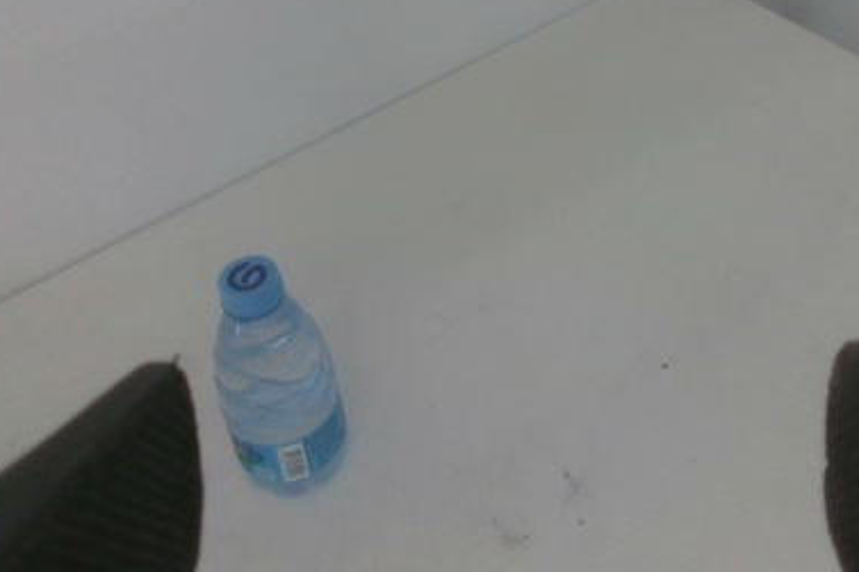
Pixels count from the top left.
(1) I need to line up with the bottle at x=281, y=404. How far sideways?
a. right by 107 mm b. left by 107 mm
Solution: b.
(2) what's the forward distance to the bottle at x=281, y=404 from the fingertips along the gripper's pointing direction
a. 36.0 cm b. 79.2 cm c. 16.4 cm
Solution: a.
